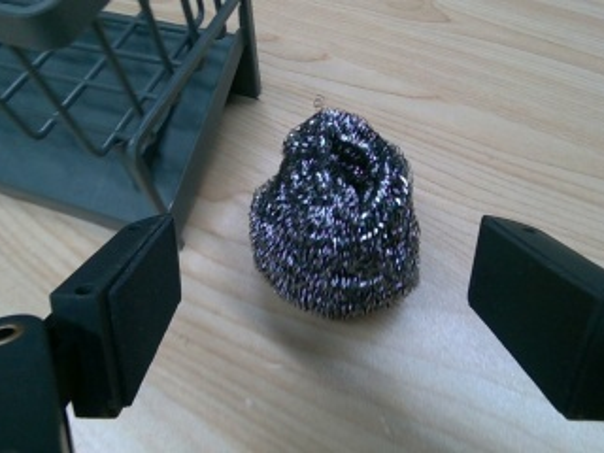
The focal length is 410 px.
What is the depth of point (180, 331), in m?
0.155
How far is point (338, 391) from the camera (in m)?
0.142
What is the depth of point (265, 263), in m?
0.137
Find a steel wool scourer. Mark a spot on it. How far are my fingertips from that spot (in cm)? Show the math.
Where the fingertips would meet: at (324, 250), depth: about 11.2 cm
Steel wool scourer: at (336, 214), depth: about 12.6 cm
Ahead = object depth - fingertip depth = 12.6 - 11.2 = 1.4 cm
Right of the fingertips: about 0.5 cm
Down from the fingertips: about -1.0 cm
Total distance = sqrt(ahead^2 + right^2 + down^2) = sqrt(1.4^2 + 0.5^2 + (-1.0)^2) = 1.8 cm
